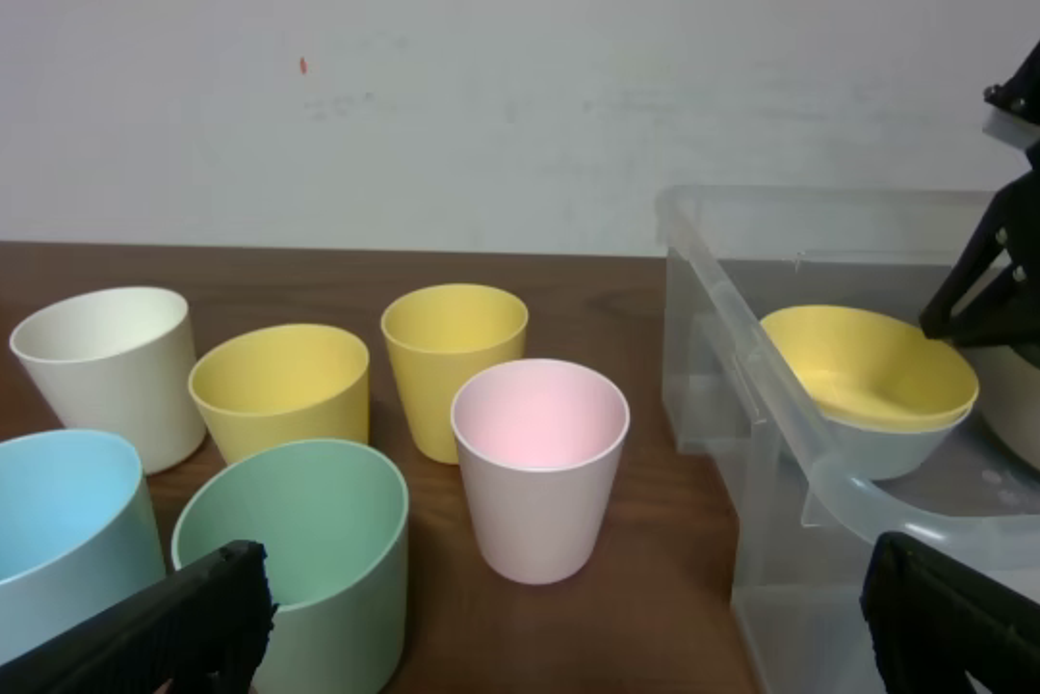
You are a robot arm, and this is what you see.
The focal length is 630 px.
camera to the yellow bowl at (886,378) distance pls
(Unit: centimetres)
37.6 cm

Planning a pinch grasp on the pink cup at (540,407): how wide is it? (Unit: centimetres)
6.5 cm

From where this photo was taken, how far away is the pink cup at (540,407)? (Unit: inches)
12.0 in

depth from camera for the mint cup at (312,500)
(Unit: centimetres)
25.3 cm

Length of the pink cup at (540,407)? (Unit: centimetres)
9.9 cm

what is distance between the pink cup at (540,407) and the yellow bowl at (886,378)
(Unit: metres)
0.220 m

